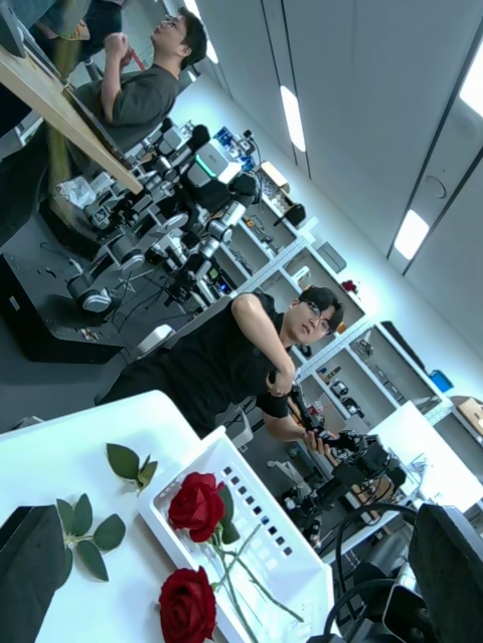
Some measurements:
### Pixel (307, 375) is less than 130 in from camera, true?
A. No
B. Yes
A. No

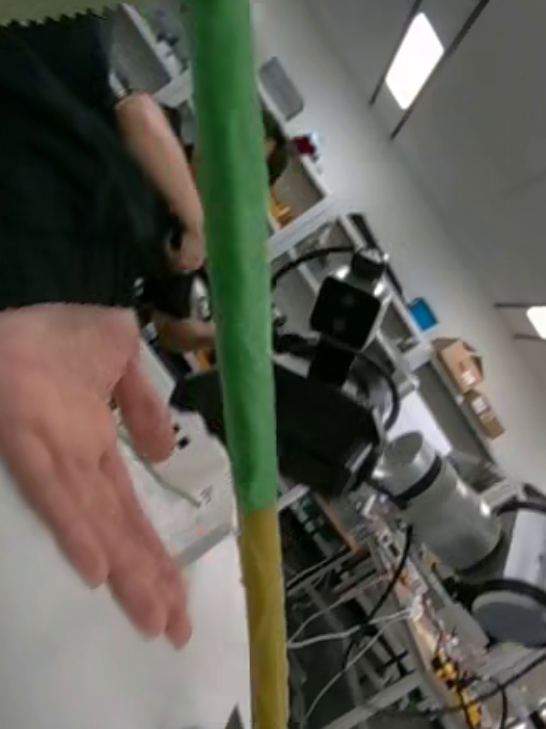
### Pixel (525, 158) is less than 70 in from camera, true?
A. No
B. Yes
A. No

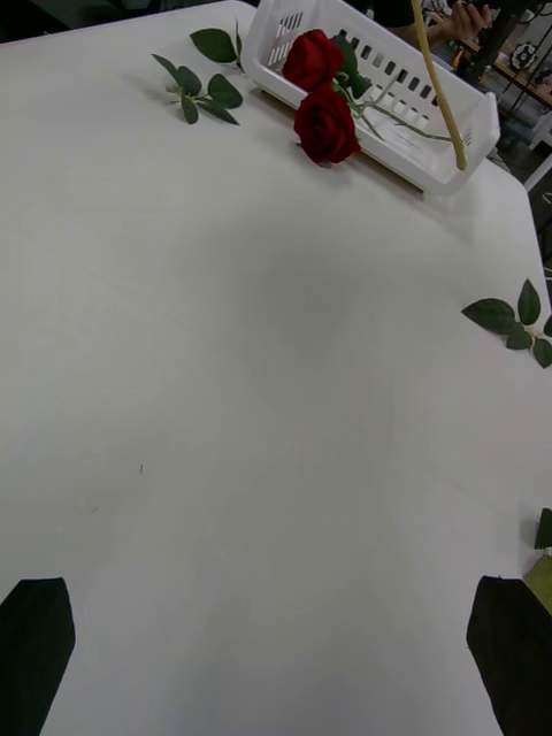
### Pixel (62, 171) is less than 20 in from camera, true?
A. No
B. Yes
B. Yes

